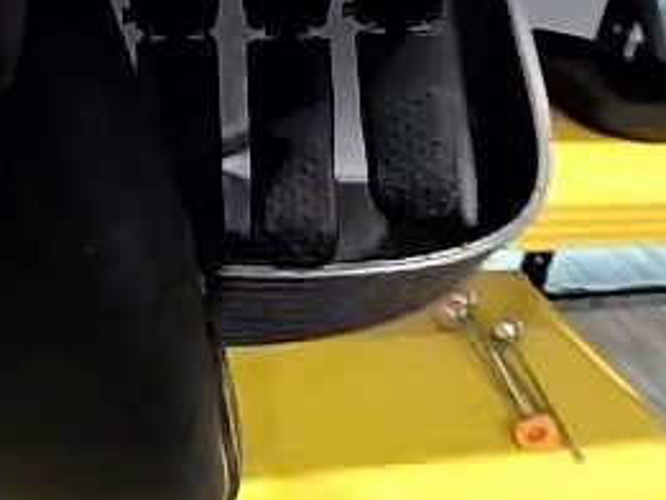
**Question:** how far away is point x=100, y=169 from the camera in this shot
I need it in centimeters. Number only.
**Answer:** 6.5

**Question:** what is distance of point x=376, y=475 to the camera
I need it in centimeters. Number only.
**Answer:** 73.8

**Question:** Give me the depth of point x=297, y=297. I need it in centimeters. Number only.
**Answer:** 11.0

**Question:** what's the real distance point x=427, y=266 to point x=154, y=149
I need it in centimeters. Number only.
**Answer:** 5.1

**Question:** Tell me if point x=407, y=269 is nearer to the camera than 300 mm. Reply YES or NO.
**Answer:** YES

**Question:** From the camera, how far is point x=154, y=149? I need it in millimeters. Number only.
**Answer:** 73

